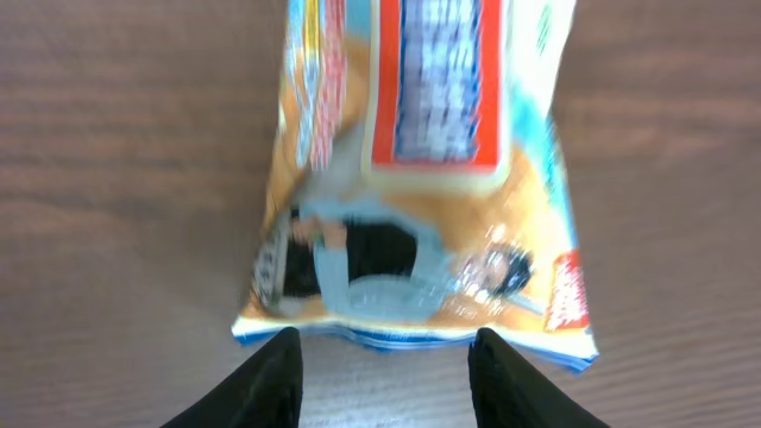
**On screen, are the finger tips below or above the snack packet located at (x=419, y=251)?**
below

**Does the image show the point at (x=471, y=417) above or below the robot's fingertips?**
below

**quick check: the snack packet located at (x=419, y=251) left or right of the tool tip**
right

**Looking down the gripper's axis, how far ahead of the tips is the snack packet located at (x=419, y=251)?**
39 mm

